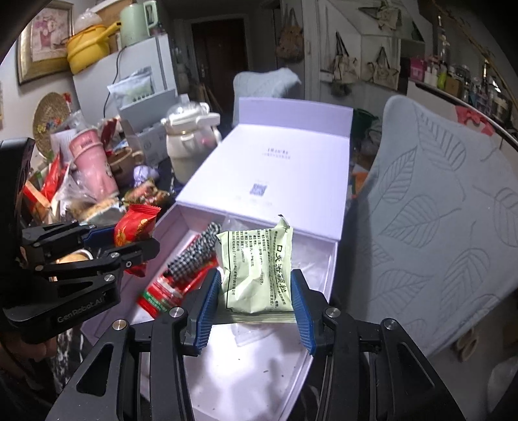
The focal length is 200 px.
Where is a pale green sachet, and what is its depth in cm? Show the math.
Pixel: (254, 259)
Edges: (223, 270), (290, 269)
Apparent size = sqrt((290 - 223)^2 + (270 - 269)^2) = 67 px
Real size ≈ 4.1 cm
Depth = focal length * real size / apparent size = 200 * 4.1 / 67 = 12.2 cm
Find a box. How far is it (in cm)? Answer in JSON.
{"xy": [283, 161], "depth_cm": 28.2}
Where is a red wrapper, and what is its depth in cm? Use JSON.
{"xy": [135, 225], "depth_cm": 14.2}
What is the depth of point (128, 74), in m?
0.566
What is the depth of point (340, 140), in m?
0.306
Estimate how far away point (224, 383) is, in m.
0.149
